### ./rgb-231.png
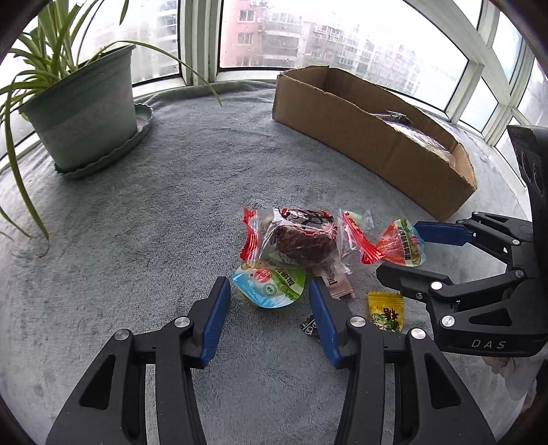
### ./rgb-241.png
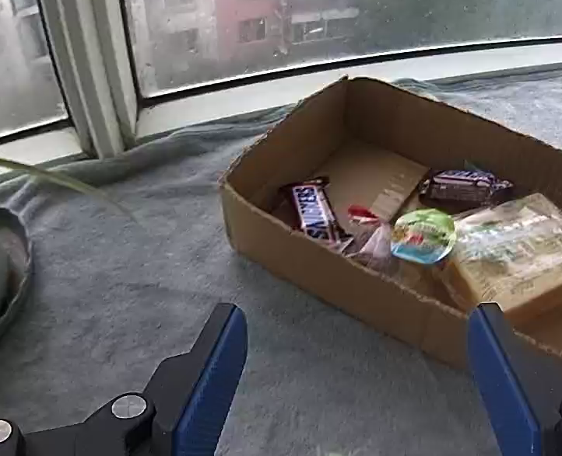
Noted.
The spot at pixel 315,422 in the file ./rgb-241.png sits 251 millimetres from the camera.
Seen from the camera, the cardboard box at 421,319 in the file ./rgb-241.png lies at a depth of 244 millimetres.
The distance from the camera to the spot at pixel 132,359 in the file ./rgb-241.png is 281 millimetres.
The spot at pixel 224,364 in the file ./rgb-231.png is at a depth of 99 millimetres.
